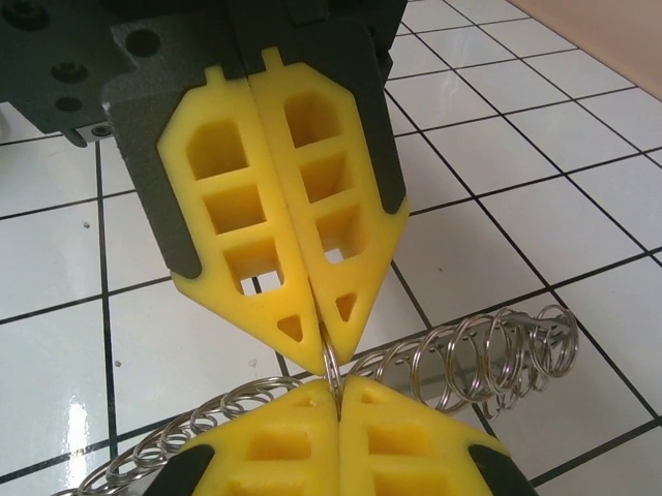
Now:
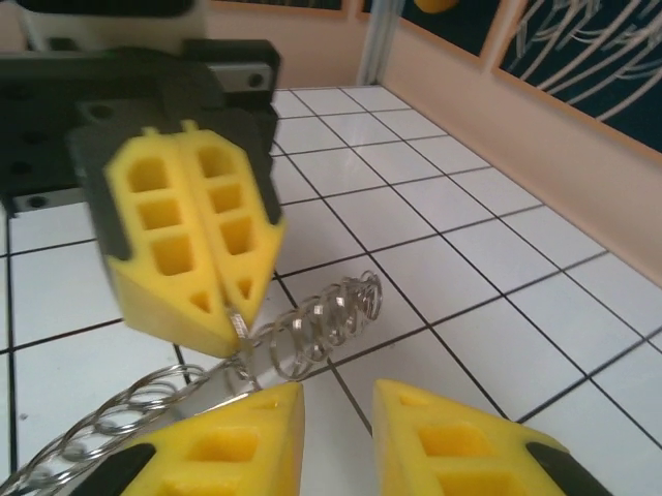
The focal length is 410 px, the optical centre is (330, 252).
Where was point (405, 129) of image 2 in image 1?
[522, 43]
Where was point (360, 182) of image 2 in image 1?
[466, 112]
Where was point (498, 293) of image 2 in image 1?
[640, 251]
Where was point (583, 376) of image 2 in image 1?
out of view
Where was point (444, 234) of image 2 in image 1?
[570, 174]
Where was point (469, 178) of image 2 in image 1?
[605, 103]
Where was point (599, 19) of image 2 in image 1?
out of view
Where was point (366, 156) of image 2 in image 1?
[473, 80]
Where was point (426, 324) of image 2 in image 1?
[547, 286]
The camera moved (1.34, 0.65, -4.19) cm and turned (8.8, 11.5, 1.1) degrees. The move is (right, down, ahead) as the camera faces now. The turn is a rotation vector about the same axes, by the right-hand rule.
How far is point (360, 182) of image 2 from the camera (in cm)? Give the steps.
Same point in image 1: (466, 112)
Lens distortion: small
Corrected for the turn = (466, 112) rotated by (-8.8, -11.5, -1.1) degrees = (374, 182)
Disparity in x = 374 − 360 = 14 px
Pixels from centre = 374 − 330 = 44 px
Depth = (focal length × move right − pixels from centre × move ahead) ÷ disparity = (410 × 1.34 − 44 × (-4.19)) ÷ 14 = (549.4 − (-184.36)) ÷ 14 = 733.76 ÷ 14 = 52.4 cm
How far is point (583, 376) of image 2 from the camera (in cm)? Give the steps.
Same point in image 1: out of view, so can't triangulate
Depth ≈ 34.7 cm
